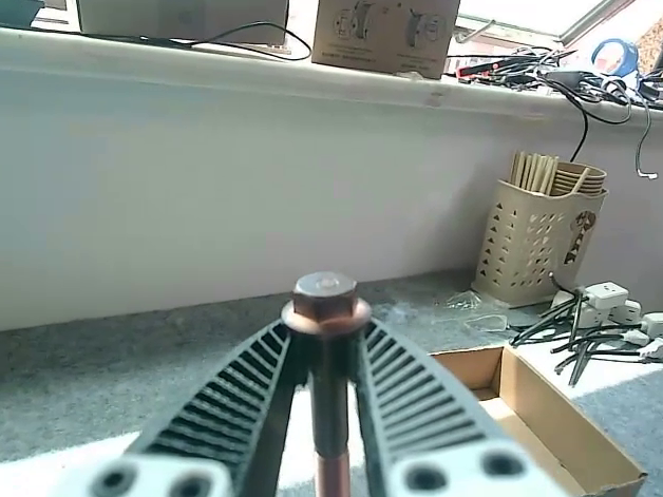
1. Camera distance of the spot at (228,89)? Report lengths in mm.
445 millimeters
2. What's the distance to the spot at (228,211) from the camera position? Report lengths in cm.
51.6 centimeters
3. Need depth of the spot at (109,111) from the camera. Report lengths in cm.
42.5 centimeters
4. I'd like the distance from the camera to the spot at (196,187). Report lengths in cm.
48.9 centimeters
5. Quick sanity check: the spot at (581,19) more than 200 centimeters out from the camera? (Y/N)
N
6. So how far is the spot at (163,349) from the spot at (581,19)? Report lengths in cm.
142.3 centimeters
